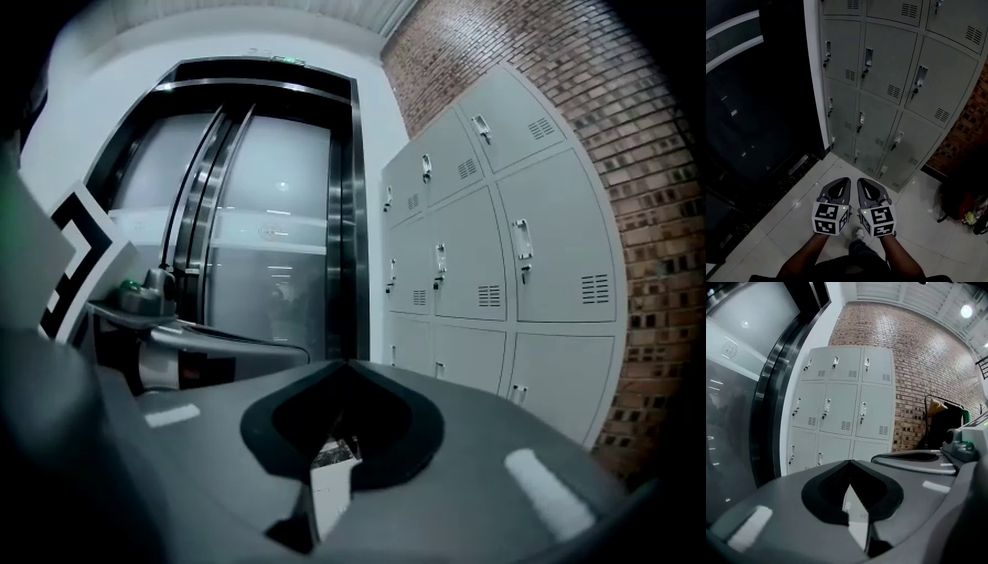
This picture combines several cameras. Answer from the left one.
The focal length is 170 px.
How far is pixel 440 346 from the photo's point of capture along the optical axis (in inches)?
21.75

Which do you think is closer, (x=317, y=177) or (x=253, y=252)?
(x=253, y=252)

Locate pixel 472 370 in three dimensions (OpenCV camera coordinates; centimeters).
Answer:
(38.2, 29.0, 42.0)

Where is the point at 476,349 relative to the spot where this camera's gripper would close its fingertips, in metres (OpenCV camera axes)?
(0.394, 0.165, 0.314)

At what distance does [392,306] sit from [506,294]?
1.705 ft

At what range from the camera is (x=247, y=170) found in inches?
33.87

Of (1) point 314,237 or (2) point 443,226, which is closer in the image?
(2) point 443,226

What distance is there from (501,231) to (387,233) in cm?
58.4

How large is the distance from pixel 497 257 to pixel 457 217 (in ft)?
0.658

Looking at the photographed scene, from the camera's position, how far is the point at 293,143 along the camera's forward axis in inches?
39.66

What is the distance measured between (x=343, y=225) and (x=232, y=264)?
68.8cm

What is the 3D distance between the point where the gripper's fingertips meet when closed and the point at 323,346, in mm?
922

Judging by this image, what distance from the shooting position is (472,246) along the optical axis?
0.461 m

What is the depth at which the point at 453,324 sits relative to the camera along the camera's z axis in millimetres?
509

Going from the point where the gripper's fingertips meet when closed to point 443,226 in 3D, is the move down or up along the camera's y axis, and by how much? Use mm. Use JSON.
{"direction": "up", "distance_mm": 249}

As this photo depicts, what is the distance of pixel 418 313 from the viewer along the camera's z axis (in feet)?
2.202

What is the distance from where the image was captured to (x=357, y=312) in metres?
0.815

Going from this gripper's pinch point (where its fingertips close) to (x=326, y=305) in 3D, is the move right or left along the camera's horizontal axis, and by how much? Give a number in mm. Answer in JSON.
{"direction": "left", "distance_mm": 141}

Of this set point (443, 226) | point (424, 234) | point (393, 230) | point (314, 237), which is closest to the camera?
point (443, 226)

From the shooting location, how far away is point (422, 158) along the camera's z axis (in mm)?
647

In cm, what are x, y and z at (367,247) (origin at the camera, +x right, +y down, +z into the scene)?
(8.6, -16.7, 88.4)

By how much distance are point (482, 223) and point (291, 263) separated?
90.8 centimetres

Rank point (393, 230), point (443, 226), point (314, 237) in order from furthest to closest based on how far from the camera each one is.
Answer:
point (314, 237), point (393, 230), point (443, 226)

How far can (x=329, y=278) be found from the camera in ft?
3.296

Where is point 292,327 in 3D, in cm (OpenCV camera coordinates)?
(-33.7, 27.3, 88.5)

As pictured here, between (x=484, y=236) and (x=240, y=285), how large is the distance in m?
1.085

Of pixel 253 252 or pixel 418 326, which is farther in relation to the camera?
pixel 253 252
